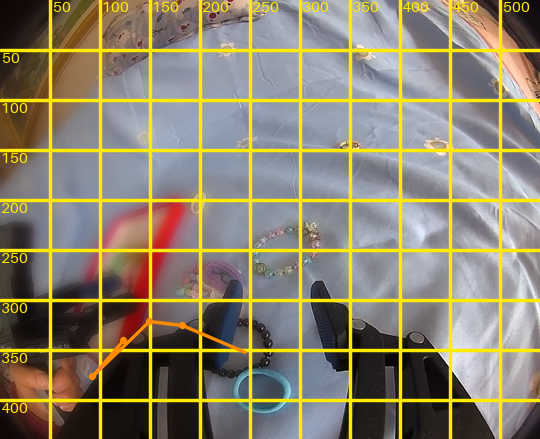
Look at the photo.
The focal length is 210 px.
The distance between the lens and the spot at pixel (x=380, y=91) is 11.9 inches.
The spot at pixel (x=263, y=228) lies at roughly 9.0 inches from the camera.
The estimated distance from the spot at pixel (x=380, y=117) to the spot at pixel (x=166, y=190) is 17.5 inches.
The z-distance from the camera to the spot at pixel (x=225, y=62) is 15.0 inches.
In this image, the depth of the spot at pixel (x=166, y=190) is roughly 15.7 inches.
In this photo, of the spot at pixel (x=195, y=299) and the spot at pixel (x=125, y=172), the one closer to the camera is the spot at pixel (x=195, y=299).
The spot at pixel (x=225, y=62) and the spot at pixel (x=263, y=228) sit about 18.0 inches from each other.
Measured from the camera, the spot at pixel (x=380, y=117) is 11.3 inches away.
